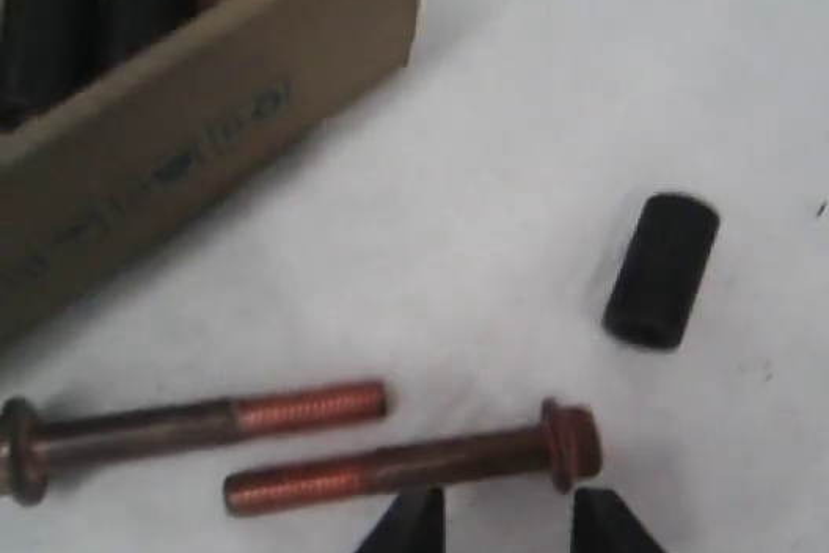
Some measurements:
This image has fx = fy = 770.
Q1. What's the end-to-end length of the black sleeve?
A1. That's around 0.035 meters.

Q2. How far is the black sleeve seen at (660, 271) to the cardboard box seen at (175, 120)?
A2. My estimate is 0.099 meters.

Q3. In this picture, how far from the camera is the black sleeve?
A3. It's 0.167 meters away.

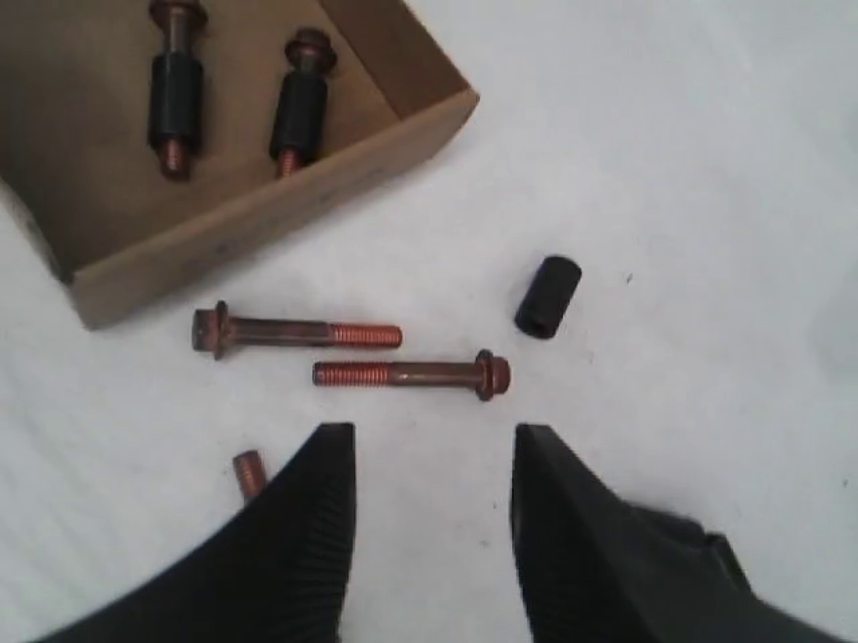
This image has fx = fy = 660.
Q4. How far is the black sleeve seen at (548, 296) to the cardboard box seen at (270, 221)?
A4. My estimate is 0.117 meters.

Q5. In this picture, how far from the camera is the black sleeve?
A5. It's 0.271 meters away.

